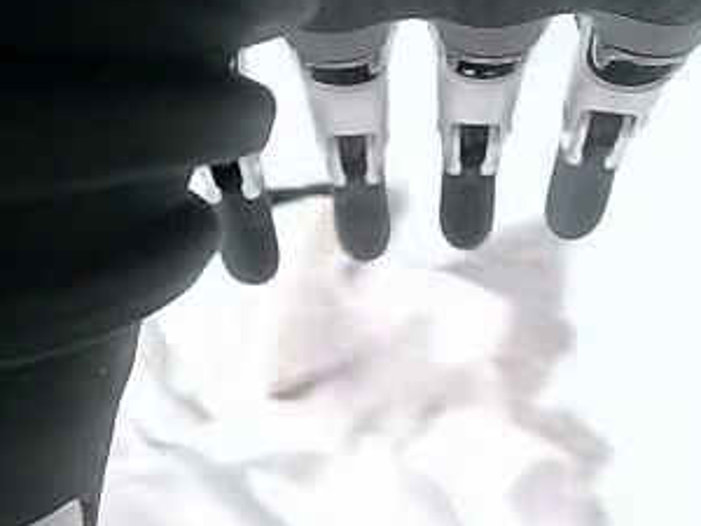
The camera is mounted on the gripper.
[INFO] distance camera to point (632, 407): 25.6 cm
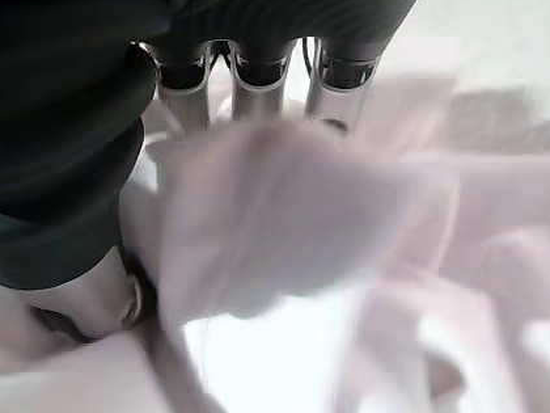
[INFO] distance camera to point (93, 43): 4.5 cm
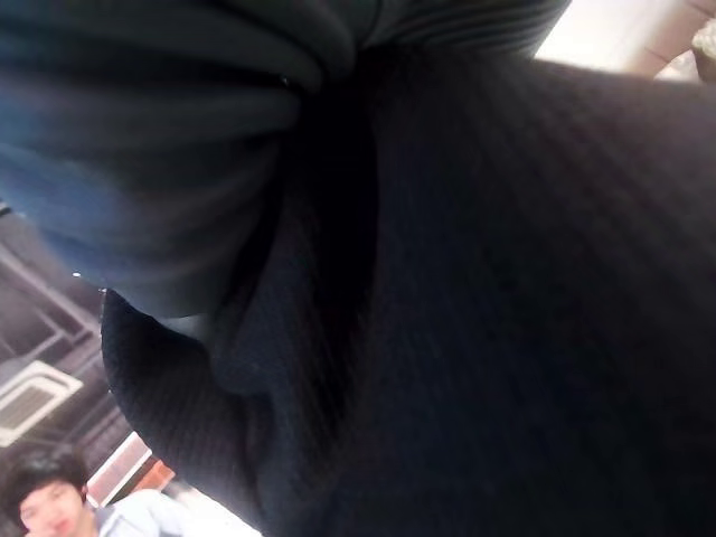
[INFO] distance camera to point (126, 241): 6.4 cm
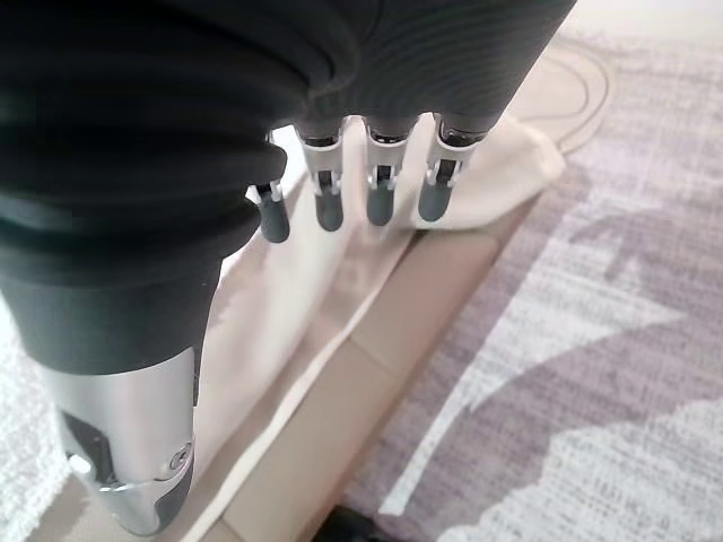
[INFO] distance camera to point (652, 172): 73.1 cm
